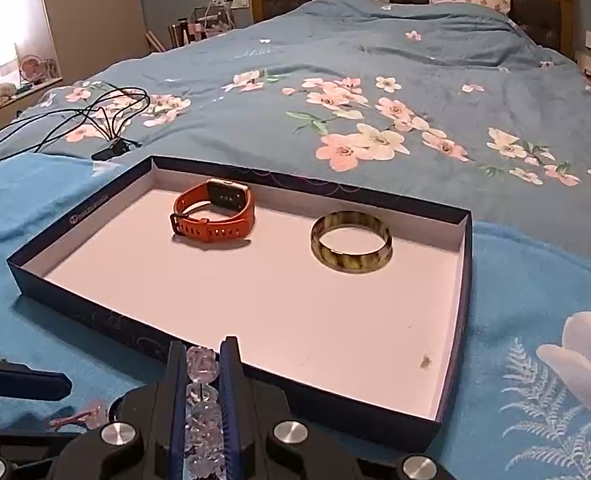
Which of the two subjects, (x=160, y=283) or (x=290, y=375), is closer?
(x=290, y=375)

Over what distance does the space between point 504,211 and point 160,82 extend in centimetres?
96.2

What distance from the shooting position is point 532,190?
21.61 inches

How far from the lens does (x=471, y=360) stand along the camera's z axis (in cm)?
22.7

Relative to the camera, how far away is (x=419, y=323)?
0.826 ft

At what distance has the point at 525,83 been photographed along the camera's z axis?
1.076 meters

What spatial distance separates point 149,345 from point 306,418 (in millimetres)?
96

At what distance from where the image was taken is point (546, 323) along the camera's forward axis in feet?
0.802

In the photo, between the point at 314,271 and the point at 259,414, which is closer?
the point at 259,414

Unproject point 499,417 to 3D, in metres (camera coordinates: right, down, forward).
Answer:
(0.116, 0.092, 0.195)

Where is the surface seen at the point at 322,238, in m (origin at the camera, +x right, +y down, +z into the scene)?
(0.021, -0.001, 0.321)

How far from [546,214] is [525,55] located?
1.297 m

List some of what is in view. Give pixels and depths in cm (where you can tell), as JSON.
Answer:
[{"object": "tray", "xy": [457, 317], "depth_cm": 23.3}, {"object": "clear crystal bead bracelet", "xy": [203, 420]}]

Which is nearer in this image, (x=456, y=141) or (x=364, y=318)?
(x=364, y=318)

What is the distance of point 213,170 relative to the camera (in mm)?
371

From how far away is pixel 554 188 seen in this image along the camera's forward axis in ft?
1.870

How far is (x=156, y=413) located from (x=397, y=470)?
52 mm

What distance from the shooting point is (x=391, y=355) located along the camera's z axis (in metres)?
0.232
